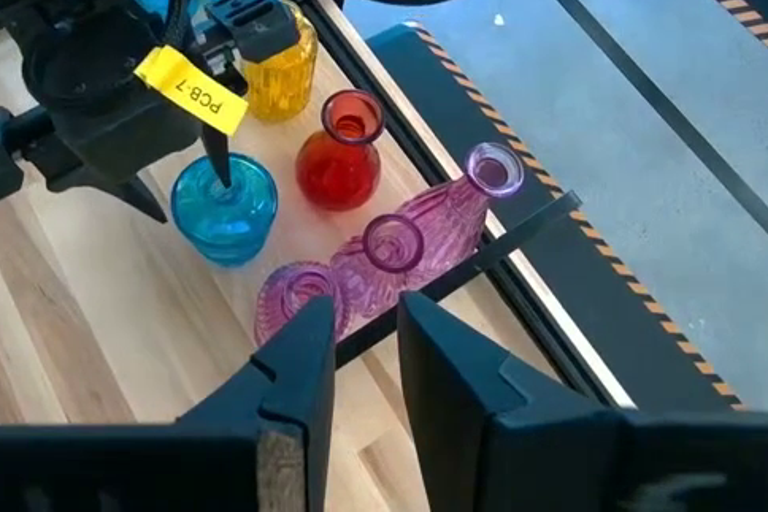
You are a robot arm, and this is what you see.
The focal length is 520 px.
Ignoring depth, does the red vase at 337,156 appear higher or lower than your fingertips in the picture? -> higher
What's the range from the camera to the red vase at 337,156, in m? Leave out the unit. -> 0.374
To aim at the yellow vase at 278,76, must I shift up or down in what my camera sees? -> up
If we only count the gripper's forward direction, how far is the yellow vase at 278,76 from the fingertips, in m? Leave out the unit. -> 0.313
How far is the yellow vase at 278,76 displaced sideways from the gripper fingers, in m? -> left: 0.043
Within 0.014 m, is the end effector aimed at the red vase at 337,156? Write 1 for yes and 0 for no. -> 0
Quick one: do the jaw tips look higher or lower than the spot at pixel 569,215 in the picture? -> lower
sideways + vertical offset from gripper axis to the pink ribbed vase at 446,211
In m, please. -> right: 0.069 / down: 0.051
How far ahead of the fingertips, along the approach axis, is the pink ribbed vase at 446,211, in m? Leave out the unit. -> 0.215
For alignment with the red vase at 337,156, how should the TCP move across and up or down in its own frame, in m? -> right: 0.001 / down: 0.028
